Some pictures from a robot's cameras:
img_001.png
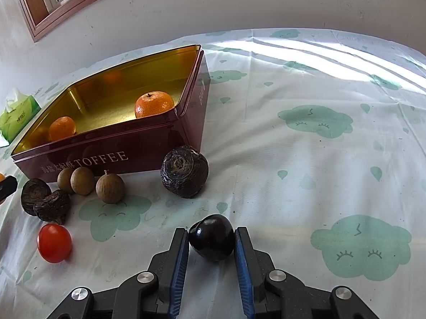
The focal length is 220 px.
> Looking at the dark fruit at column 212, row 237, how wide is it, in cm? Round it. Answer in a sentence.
Width-wise, the dark fruit at column 212, row 237 comes in at 2 cm.
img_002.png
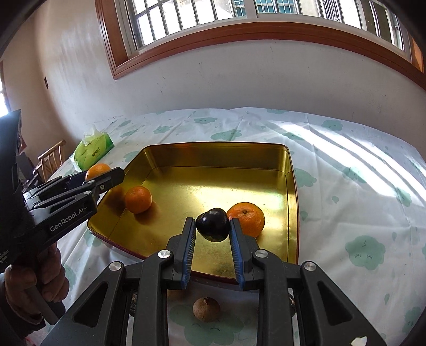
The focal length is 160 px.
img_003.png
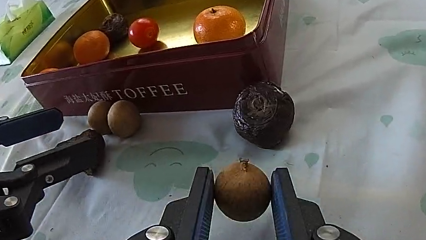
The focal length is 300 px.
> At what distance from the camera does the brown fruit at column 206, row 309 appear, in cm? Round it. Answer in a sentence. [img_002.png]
The brown fruit at column 206, row 309 appears at a camera distance of 11 cm.
